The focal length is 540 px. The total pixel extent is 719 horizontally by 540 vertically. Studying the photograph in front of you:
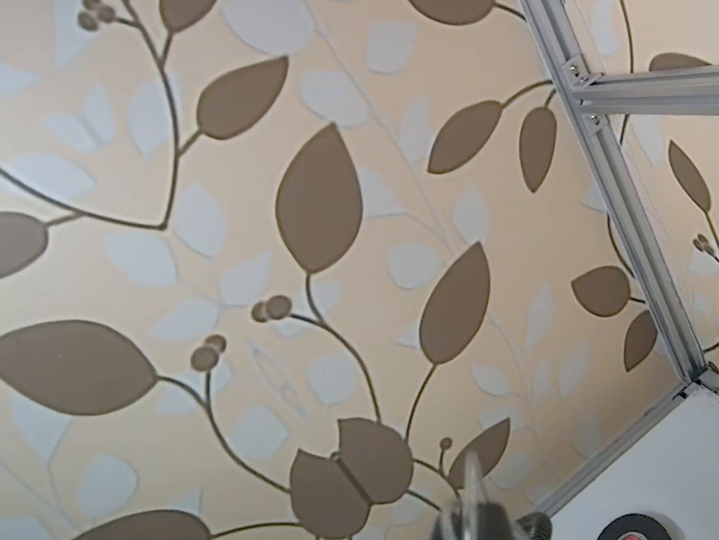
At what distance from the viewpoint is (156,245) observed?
600 millimetres

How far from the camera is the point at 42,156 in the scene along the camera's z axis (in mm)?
565

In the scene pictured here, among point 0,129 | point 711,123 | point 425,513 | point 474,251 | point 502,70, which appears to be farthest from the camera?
point 425,513

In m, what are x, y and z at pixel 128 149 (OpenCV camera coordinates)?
(-0.218, -0.112, 0.574)

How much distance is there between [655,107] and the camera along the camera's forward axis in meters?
0.483

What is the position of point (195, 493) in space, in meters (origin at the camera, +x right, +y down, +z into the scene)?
(-0.176, 0.235, 0.676)

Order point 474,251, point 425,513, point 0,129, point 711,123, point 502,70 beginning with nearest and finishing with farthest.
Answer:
point 711,123
point 0,129
point 502,70
point 474,251
point 425,513

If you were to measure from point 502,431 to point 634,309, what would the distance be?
9.80 inches

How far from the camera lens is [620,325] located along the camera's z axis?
2.369 ft

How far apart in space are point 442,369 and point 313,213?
0.249m

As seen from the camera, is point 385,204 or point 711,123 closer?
point 711,123

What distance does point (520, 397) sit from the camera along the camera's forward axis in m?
0.722

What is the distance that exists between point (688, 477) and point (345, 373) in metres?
0.432

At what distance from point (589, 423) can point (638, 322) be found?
0.507ft

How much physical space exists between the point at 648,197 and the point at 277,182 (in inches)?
17.67

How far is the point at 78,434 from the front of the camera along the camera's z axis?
2.093 ft

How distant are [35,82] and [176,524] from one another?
1.508 ft

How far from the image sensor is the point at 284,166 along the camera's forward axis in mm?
600

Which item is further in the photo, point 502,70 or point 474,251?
point 474,251

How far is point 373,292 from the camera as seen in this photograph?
25.66 inches

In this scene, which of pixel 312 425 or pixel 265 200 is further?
pixel 312 425

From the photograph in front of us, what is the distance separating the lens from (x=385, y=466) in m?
0.710

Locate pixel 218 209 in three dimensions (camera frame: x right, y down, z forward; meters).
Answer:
(-0.140, -0.061, 0.600)
